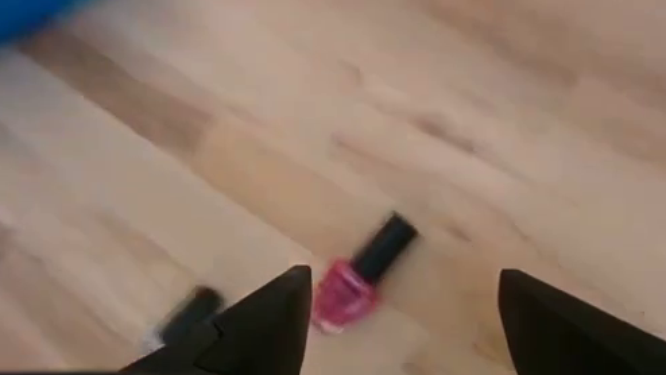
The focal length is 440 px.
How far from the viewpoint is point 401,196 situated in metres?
0.198

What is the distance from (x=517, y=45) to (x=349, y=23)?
0.079 m

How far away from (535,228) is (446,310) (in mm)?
52

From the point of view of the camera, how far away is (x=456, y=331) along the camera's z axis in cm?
18.3

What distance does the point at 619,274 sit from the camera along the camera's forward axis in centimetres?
16.6

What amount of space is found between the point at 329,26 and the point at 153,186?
126 mm

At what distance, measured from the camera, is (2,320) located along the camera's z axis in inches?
10.50

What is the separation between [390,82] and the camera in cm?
20.6

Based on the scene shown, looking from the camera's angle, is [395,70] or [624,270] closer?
[624,270]

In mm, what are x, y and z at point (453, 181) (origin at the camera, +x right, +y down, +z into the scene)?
(54, -3, 191)

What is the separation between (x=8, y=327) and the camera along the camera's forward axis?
26.4 cm

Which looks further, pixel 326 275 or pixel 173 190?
pixel 173 190

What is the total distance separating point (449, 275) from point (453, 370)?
0.041m

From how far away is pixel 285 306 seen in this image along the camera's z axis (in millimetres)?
81

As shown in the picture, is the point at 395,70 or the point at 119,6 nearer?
the point at 395,70

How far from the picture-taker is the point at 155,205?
9.46 inches

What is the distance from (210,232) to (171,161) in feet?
0.149

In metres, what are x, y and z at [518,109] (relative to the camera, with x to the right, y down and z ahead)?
(0.081, -0.034, 0.186)

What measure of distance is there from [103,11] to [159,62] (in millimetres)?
53

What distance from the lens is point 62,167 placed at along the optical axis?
10.38 inches

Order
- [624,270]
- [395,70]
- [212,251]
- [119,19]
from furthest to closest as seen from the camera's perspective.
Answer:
[119,19]
[212,251]
[395,70]
[624,270]

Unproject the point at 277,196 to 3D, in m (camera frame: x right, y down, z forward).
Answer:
(-0.027, 0.005, 0.218)

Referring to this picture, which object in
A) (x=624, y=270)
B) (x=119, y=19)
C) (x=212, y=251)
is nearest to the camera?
(x=624, y=270)
